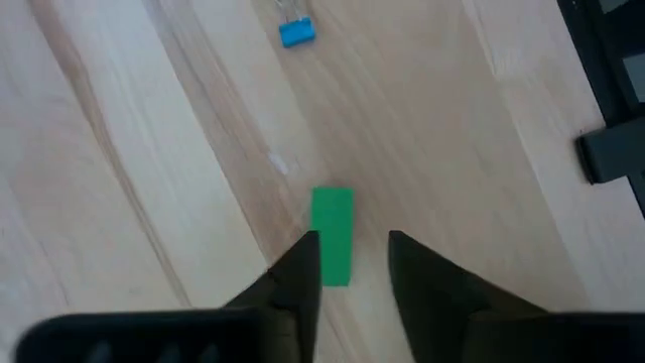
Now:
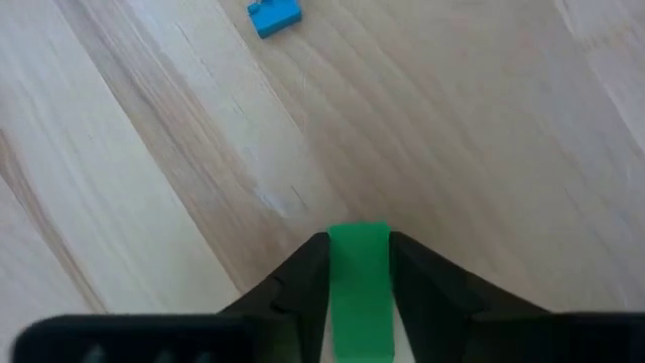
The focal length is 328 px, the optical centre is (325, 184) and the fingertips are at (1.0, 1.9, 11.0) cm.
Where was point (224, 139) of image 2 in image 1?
[250, 114]
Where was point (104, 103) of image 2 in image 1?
[170, 80]
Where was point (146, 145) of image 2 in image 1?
[195, 114]
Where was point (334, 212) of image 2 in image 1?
[318, 173]
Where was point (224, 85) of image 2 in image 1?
[255, 76]
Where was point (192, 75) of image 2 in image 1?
[234, 66]
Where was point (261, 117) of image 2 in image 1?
[278, 102]
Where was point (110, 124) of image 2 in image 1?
[173, 96]
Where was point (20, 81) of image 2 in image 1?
[111, 60]
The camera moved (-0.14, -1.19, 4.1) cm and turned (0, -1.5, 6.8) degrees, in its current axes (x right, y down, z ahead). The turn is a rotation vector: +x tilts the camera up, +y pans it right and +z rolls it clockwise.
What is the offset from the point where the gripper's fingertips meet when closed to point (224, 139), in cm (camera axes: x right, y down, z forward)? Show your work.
Same point in image 1: (250, 114)
Lens distortion: small
Corrected for the turn = (250, 114) rotated by (0, 1.5, -6.8) degrees = (251, 123)
Disparity in x = 251 - 224 = 27 px
Pixels from centre = 251 - 325 = -74 px
Depth = (focal length × move right - pixels from centre × move ahead) / disparity = (328 × (-0.14) - (-74) × 4.1) / 27 = (-45.92 - (-303.4)) / 27 = 257.48 / 27 = 9.5 cm
Right of the camera = (x - centre x) × depth / focal length = (224 - 325) × 9.5 / 328 = -2.9 cm
Down from the camera = (y - centre y) × depth / focal length = (139 - 184) × 9.5 / 328 = -1.3 cm
Offset = (right, down, depth) - fingertips = (-2.9, -1.3, 9.5) - (1.0, 1.9, 11.0) = (-3.9, -3.2, -1.5) cm
Between the fingers? no
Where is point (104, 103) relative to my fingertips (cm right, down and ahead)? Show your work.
Same point in image 1: (170, 80)
Lens distortion: small
Corrected for the turn = (170, 80) rotated by (0, 1.5, -6.8) degrees = (169, 100)
Disparity in x = 169 - 104 = 65 px
Pixels from centre = 169 - 325 = -156 px
Depth = (focal length × move right - pixels from centre × move ahead) / disparity = (328 × (-0.14) - (-156) × 4.1) / 65 = (-45.92 - (-639.6)) / 65 = 593.68 / 65 = 9.1 cm
Right of the camera = (x - centre x) × depth / focal length = (104 - 325) × 9.1 / 328 = -6.1 cm
Down from the camera = (y - centre y) × depth / focal length = (103 - 184) × 9.1 / 328 = -2.2 cm
Offset = (right, down, depth) - fingertips = (-6.1, -2.2, 9.1) - (1.0, 1.9, 11.0) = (-7.1, -4.1, -1.9) cm
Between the fingers? no
